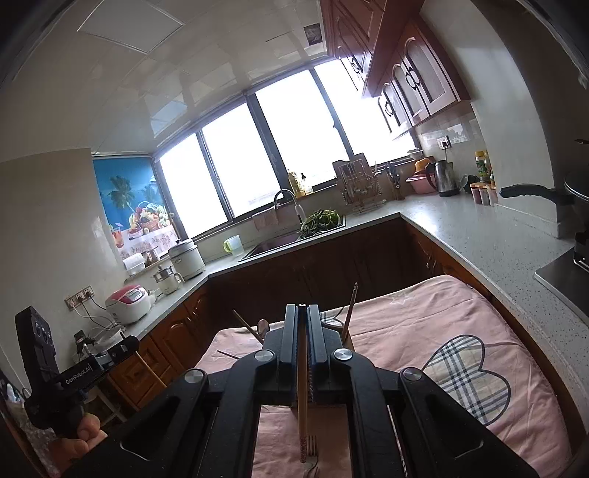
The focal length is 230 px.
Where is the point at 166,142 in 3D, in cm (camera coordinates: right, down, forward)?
(-152.4, -126.3, 205.4)

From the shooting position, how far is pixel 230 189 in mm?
2176

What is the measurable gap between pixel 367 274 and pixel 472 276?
0.919 meters

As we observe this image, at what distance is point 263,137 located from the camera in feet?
6.363

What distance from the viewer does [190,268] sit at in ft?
5.534

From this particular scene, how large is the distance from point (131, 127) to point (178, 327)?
1.745 metres

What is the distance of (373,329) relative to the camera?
1.646 feet

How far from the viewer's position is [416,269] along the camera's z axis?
118.6 centimetres

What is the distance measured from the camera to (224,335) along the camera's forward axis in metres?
0.727

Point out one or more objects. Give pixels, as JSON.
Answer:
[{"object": "fork", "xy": [311, 456]}]

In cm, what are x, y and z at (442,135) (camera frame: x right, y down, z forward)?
(100.4, -82.2, 119.8)

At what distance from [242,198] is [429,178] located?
1699 mm

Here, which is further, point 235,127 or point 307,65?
point 235,127

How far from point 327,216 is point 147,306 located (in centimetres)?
136.8

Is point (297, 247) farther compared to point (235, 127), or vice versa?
point (235, 127)

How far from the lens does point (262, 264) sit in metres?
1.499

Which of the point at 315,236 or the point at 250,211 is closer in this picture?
the point at 315,236

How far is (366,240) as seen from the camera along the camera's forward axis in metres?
1.324
